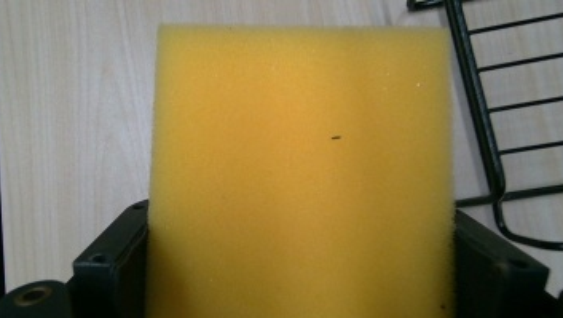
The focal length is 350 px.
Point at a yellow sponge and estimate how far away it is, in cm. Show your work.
Position in the image: (300, 269)
Edges: (150, 204), (452, 204)
Size in the image = 452 - 150 = 302 px
Real size ≈ 6.5 cm
Distance from the camera = focal length × real size / size in the image = 350 × 6.5 / 302 = 7.5 cm
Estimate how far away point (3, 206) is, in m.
0.19
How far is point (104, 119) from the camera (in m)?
0.19
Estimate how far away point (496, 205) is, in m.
0.17
